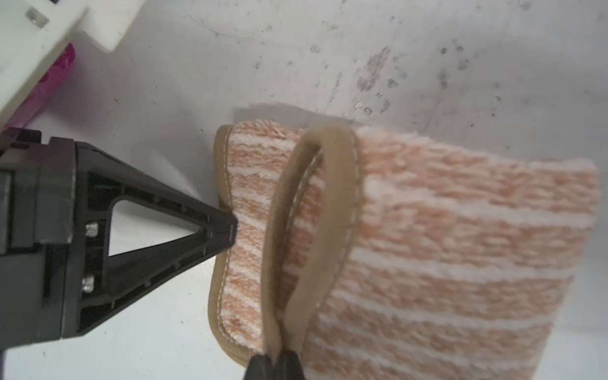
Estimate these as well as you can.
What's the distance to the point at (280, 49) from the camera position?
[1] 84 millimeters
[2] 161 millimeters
2
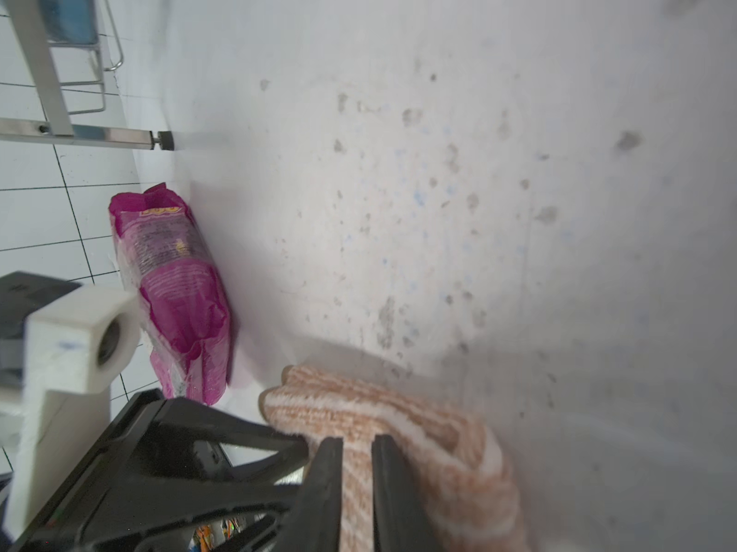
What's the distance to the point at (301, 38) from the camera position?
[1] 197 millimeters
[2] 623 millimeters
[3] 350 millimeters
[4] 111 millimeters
4
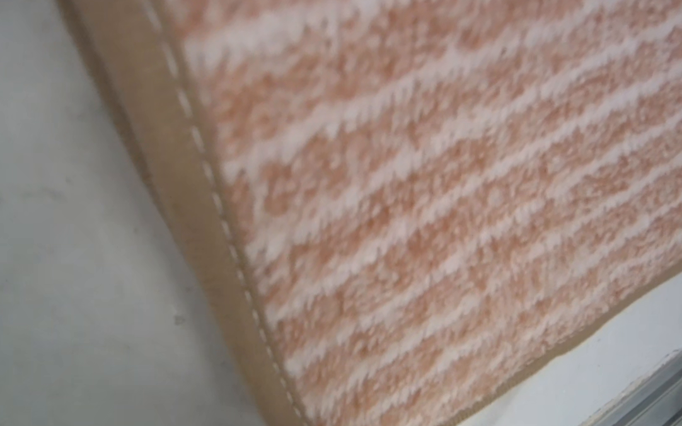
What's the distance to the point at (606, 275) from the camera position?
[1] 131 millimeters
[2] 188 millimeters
1
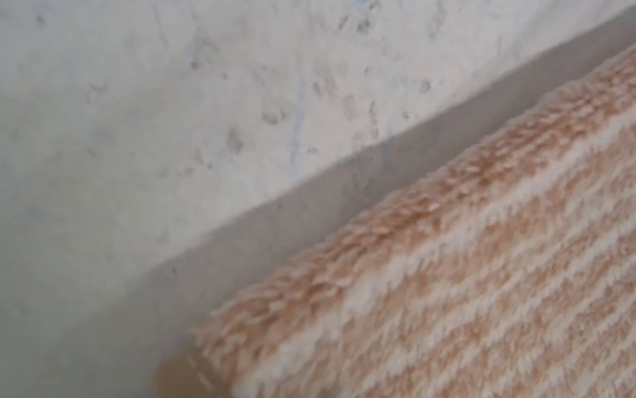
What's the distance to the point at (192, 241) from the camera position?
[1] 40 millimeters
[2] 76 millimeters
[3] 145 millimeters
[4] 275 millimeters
2
